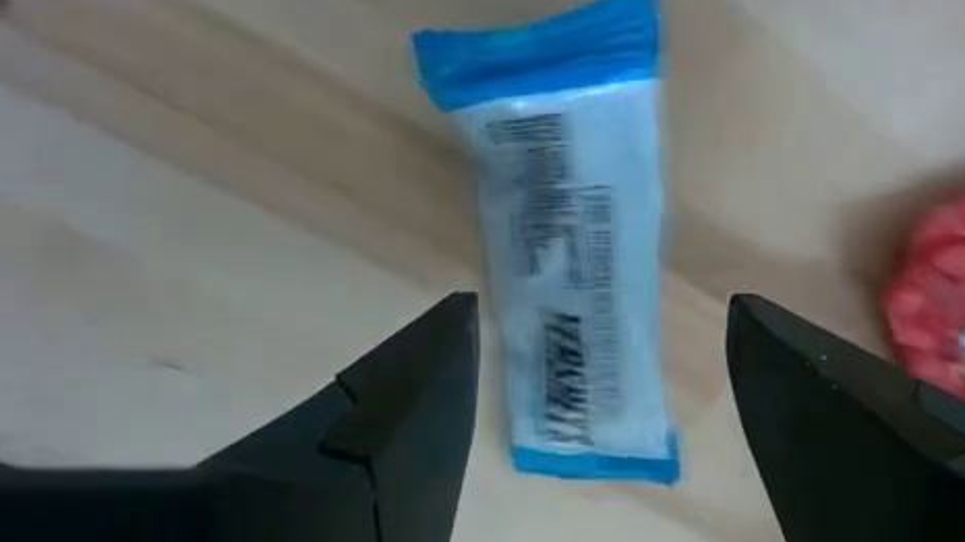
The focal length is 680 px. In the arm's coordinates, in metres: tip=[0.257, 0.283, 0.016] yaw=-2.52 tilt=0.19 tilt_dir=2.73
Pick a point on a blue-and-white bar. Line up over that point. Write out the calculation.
Blue-and-white bar: at (572, 232)
Where the gripper would land: (622, 332)
Gap right in the picture ≈ -0.009 m
Gap up in the picture ≈ 0.017 m
Picture right, in the arm's axes = (cos(yaw), sin(yaw)) = (cos(-2.52), sin(-2.52)) = (-0.813, -0.582)
Picture up, in the arm's axes = (-sin(yaw), cos(yaw)) = (0.582, -0.813)
Move = gap right × picture right + gap up × picture up = -0.009 × (-0.813, -0.582) + 0.017 × (0.582, -0.813) = (0.017, -0.009) m
Goal = tip + move = (0.257, 0.283) + (0.017, -0.009) = (0.274, 0.274) m
Length of the move = √(0.017² + (-0.009)²) = 0.019 m
Already lined up (within 0.02 m)? 0.019 < 0.02, so yes
